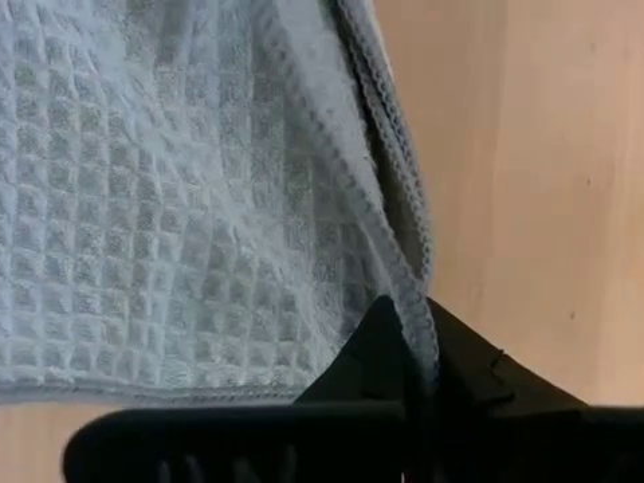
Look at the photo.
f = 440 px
- Depth to the spot at pixel (98, 405), please. In cm, please. Roughly is fine. Answer in a sentence.
- The spot at pixel (98, 405) lies at roughly 12 cm from the camera.
- Which is at a greater distance from the camera, the spot at pixel (550, 254) or the grey waffle-weave towel @ (158, 201)? Answer in a sentence.
- Of the spot at pixel (550, 254) and the grey waffle-weave towel @ (158, 201), the camera is farther from the spot at pixel (550, 254).
- When you look at this picture and think about how far things are from the camera, which would you say is nearer, the spot at pixel (247, 161) or the spot at pixel (538, 345)? Answer in a sentence.
- Comparing the spot at pixel (247, 161) with the spot at pixel (538, 345), the nearer to the camera is the spot at pixel (247, 161).
- What's the camera's distance to the spot at pixel (436, 26) in cm? Roughly is fine. Answer in a sentence.
- The spot at pixel (436, 26) appears at a camera distance of 14 cm.
- Work out how far the spot at pixel (207, 310) is from the camera's viewpoint. In cm, please. Roughly is fine. Answer in a sentence.
- In camera coordinates, the spot at pixel (207, 310) has a depth of 12 cm.
- Compute the depth of the spot at pixel (24, 146) in camera coordinates. In cm, please. Roughly is fine. Answer in a sentence.
- Along the camera's viewing axis, the spot at pixel (24, 146) is 12 cm out.
